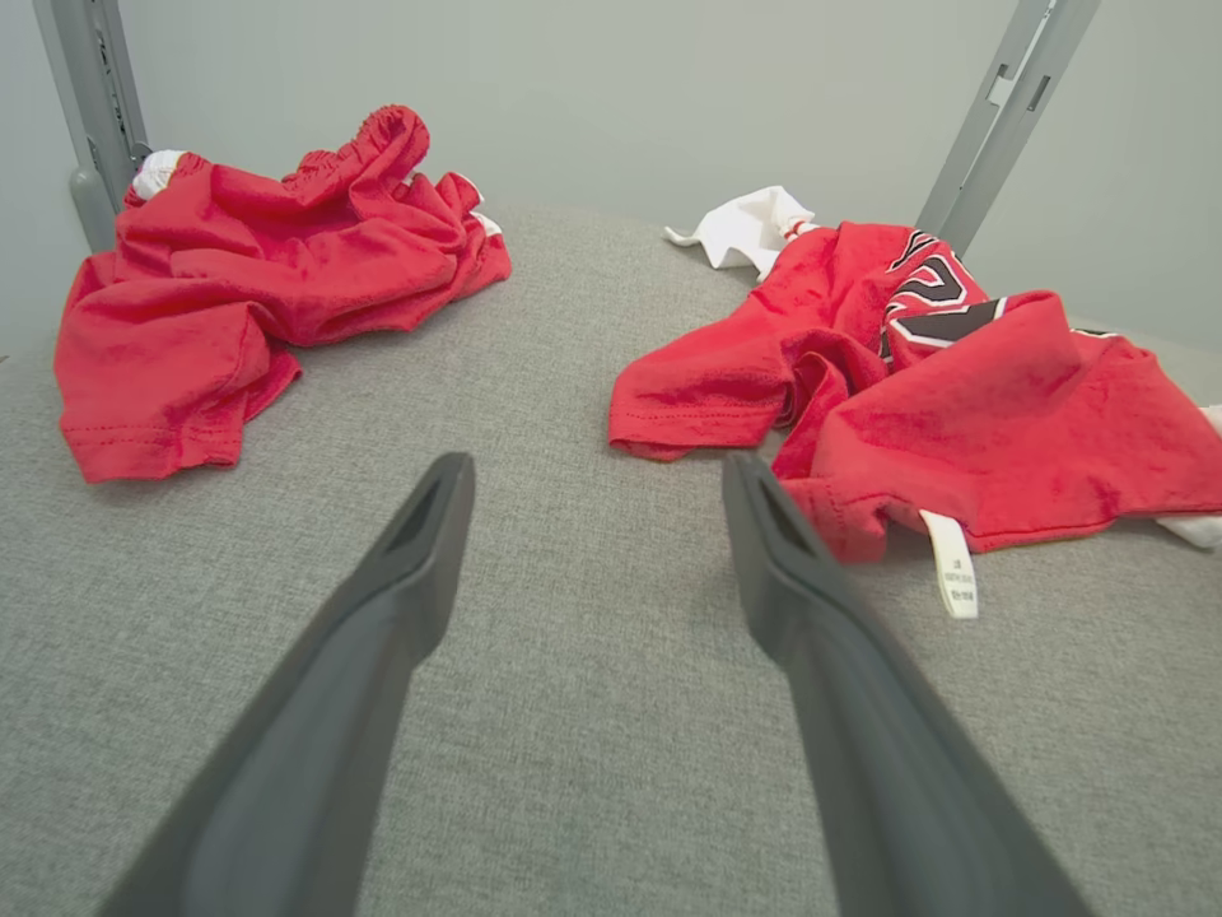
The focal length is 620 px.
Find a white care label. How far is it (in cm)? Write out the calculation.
Position in the image: (954, 564)
Opposite edges: (939, 515), (967, 618)
Span in pixels = √((967 − 939)² + (618 − 515)²) = 107 px
True span ≈ 3.0 cm
Distance = focal length × true span / span in pixels = 620 × 3.0 / 107 = 17.4 cm
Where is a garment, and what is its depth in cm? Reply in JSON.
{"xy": [257, 265], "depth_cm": 26.6}
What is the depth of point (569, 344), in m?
0.31
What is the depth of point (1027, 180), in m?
0.69
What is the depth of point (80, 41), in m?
0.63
